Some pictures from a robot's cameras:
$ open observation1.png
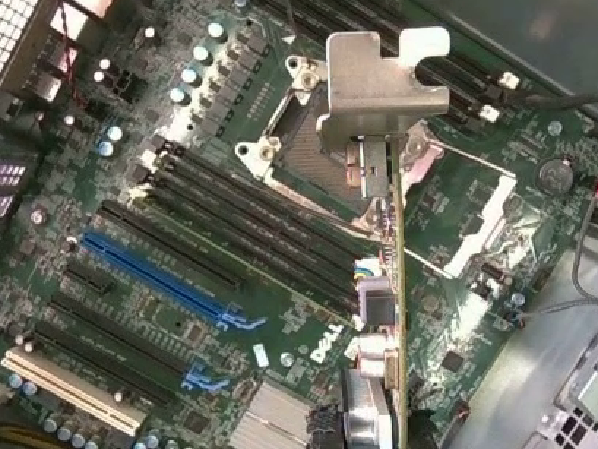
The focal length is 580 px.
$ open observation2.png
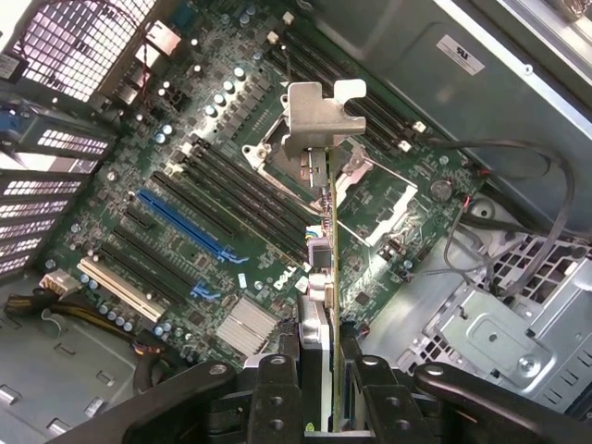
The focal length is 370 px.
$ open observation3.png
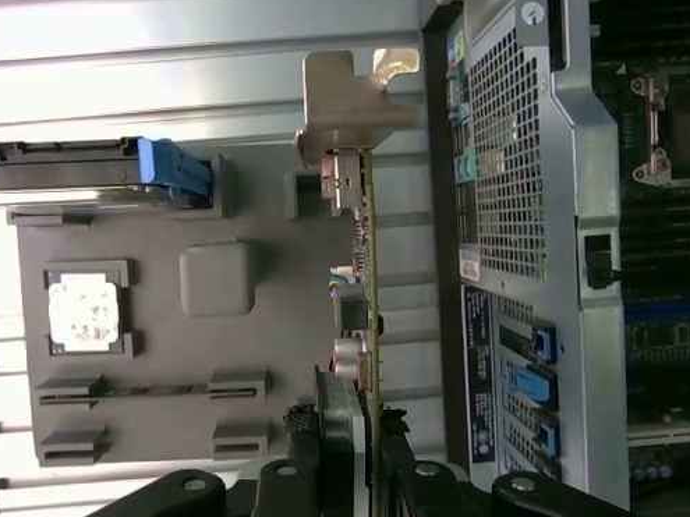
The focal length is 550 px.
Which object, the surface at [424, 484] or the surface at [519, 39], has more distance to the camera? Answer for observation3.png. The more distant is the surface at [519, 39].
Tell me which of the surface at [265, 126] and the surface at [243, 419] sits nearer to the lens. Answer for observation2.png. The surface at [243, 419] is closest.
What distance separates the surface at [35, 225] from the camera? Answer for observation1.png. Close to 34.1 cm.
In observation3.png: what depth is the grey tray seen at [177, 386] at I'd estimate 35.7 cm.
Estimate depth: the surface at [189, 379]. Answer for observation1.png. Somewhere near 32.9 cm.
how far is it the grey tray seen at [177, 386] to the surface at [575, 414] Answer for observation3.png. About 24.6 cm, straight-line.
